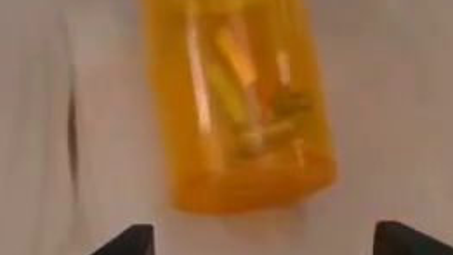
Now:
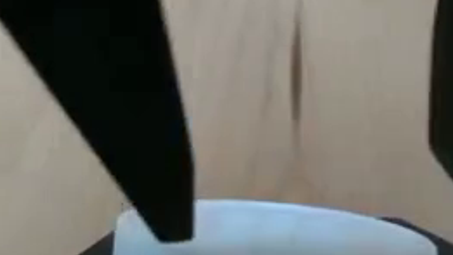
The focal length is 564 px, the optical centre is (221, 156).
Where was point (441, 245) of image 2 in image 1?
on the gripper
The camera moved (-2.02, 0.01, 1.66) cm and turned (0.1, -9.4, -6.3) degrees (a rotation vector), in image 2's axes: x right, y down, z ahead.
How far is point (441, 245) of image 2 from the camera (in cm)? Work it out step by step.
In image 1: it moves with the camera, so can't triangulate
Estimated depth: about 9.2 cm
